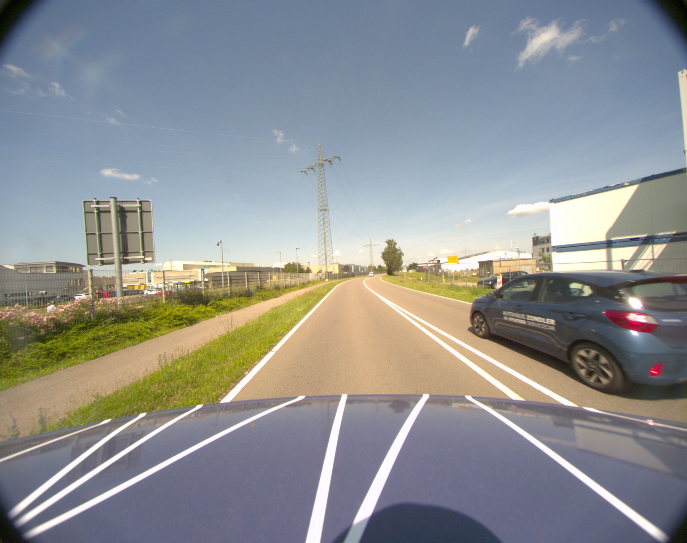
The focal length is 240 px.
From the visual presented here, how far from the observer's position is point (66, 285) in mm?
5847

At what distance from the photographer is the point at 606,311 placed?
10.9 feet

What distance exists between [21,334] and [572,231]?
69.3 feet

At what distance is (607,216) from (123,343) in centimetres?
2000

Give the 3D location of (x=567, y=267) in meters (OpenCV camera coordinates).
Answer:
(12.32, -0.39, 13.38)

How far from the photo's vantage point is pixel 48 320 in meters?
6.26

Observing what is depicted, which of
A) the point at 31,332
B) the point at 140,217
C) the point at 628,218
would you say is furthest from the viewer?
the point at 628,218

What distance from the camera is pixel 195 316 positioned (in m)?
9.77

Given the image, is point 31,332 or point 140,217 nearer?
point 31,332

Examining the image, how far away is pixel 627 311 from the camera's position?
2710mm

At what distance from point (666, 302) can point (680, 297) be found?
0.27 metres

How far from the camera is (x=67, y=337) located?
5700 mm

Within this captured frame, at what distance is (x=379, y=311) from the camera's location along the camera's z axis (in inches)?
406

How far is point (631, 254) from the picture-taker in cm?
1126

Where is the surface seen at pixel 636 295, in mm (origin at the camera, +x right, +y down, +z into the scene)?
(3262, 237, 2695)

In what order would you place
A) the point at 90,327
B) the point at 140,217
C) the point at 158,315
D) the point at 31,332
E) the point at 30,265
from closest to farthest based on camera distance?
the point at 31,332, the point at 90,327, the point at 158,315, the point at 140,217, the point at 30,265

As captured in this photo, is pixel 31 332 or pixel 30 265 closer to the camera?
pixel 31 332

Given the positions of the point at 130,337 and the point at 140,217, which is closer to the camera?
the point at 130,337

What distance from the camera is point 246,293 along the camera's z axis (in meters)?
16.2

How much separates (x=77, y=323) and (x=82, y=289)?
2.88 feet

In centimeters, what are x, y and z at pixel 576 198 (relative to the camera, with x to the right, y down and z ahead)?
(1234, -399, 1282)

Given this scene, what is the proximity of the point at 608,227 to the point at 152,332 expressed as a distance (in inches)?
784

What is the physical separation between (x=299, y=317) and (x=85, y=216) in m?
8.22
